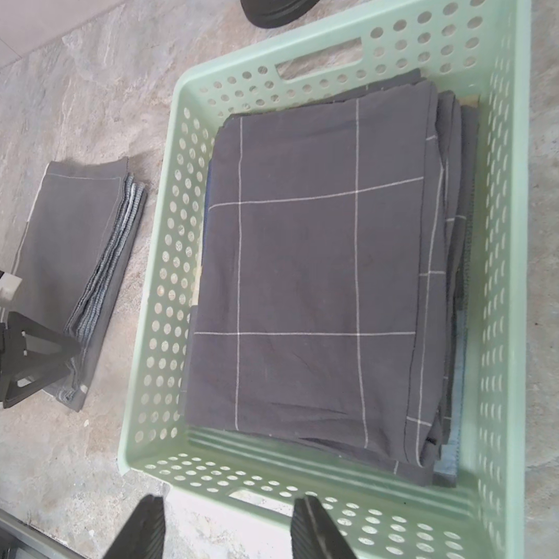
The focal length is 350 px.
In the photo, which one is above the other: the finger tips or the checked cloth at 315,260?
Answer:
The checked cloth at 315,260.
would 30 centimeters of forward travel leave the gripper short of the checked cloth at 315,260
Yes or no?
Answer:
No.
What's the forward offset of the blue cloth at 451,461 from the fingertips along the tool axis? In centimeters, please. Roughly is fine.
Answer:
11
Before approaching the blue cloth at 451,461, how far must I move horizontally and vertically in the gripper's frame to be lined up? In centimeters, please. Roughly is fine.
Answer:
right by 15, down by 11
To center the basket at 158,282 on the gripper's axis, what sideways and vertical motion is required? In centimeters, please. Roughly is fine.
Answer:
left by 6, down by 3
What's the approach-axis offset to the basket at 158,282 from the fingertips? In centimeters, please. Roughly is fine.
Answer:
21
